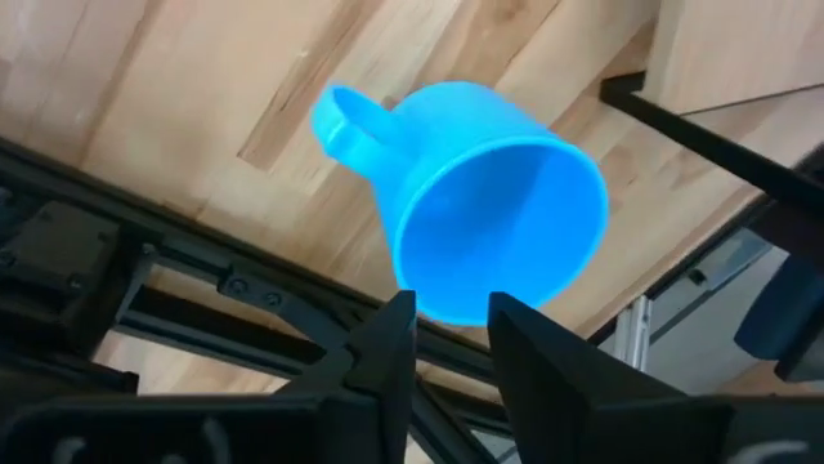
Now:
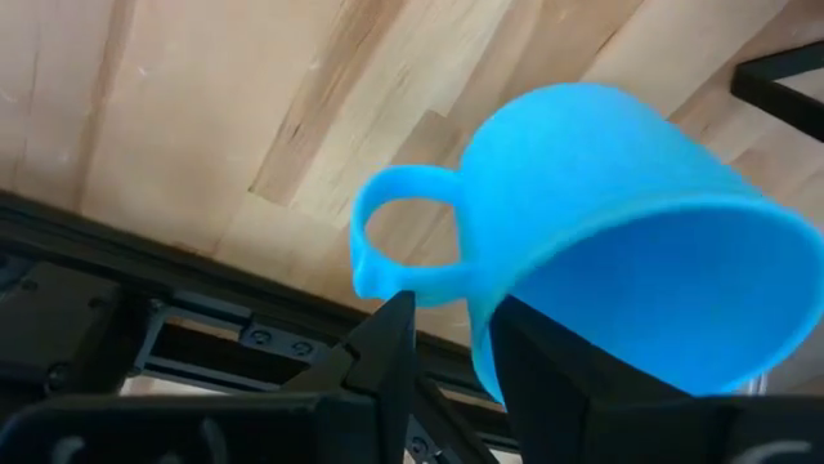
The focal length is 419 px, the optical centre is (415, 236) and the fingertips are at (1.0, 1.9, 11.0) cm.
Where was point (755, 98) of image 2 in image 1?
[617, 103]
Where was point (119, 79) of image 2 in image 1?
[143, 51]
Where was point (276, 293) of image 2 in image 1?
[250, 252]
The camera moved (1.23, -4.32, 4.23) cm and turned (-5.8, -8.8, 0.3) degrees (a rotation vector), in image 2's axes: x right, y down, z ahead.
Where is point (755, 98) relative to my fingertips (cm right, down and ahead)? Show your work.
Same point in image 1: (617, 103)
Lens distortion: small
Corrected for the turn = (617, 103) rotated by (5.8, 8.8, -0.3) degrees = (713, 38)
Shift in y = 38 - 98 = -60 px
Pixels from centre = 38 - 236 = -198 px
Depth = (focal length × move down - pixels from centre × move ahead) / shift = (419 × (-4.32) - (-198) × 4.23) / (-60) = (-1810.08 - (-837.54)) / (-60) = -972.54 / (-60) = 16.2 cm
Right of the camera ≈ 13.3 cm
Down from the camera ≈ -5.4 cm
Offset = (right, down, depth) - fingertips = (13.3, -5.4, 16.2) - (1.0, 1.9, 11.0) = (12.3, -7.3, 5.2) cm
Is that point where the fingertips would close? no
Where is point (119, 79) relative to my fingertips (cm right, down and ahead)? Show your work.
Same point in image 1: (143, 51)
Lens distortion: small
Corrected for the turn = (143, 51) rotated by (5.8, 8.8, -0.3) degrees = (215, 17)
Shift in x = 215 - 119 = 96 px
Pixels from centre = 215 - 415 = -200 px
Depth = (focal length × move right - pixels from centre × move ahead) / shift = (419 × 1.23 - (-200) × 4.23) / 96 = (515.37 - (-846)) / 96 = 1361.37 / 96 = 14.2 cm
Right of the camera ≈ -10.2 cm
Down from the camera ≈ -5.4 cm
Offset = (right, down, depth) - fingertips = (-10.2, -5.4, 14.2) - (1.0, 1.9, 11.0) = (-11.2, -7.3, 3.2) cm
Is that point where the fingertips would close? no
